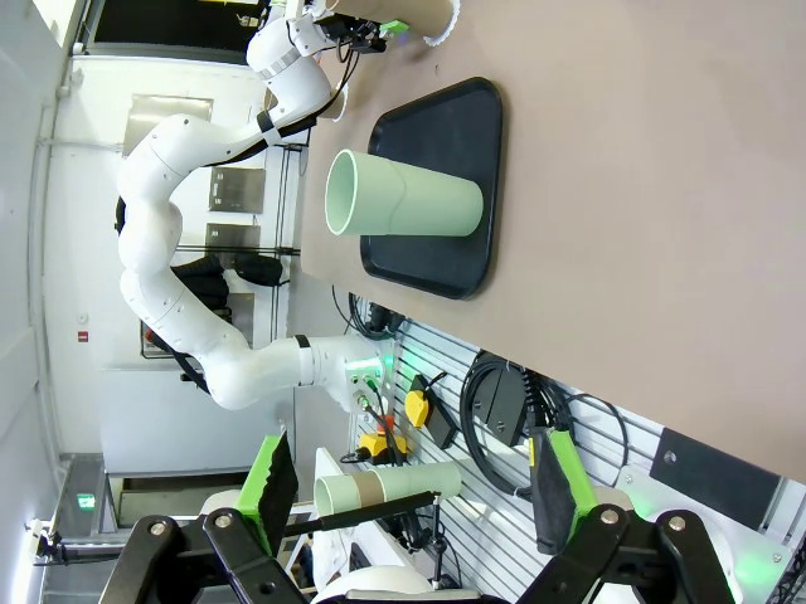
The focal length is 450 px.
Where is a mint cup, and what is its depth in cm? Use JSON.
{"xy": [375, 195], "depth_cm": 42.0}
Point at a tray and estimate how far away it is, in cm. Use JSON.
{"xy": [448, 131], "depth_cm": 54.9}
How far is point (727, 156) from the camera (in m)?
0.25
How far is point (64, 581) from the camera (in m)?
2.11
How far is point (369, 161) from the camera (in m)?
0.42
